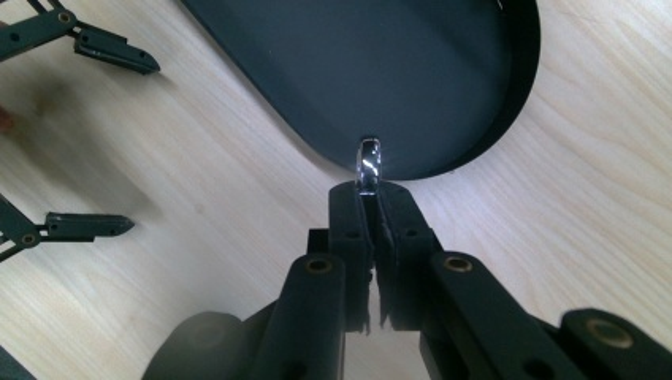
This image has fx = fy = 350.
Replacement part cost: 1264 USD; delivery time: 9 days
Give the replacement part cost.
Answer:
1264 USD
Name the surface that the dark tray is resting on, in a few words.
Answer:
A light wood-grain surface
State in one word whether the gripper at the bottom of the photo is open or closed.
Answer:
Closed
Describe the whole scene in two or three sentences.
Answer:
A black gripper reaches in from the bottom, holding a small shiny metallic object at its tips. Ahead of it is a dark tray with a rounded end, resting on a light wood-grain surface. Another pair of black gripper fingers, spread apart, comes in from the left.
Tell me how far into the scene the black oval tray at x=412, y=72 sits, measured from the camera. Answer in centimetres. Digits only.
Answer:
21.7
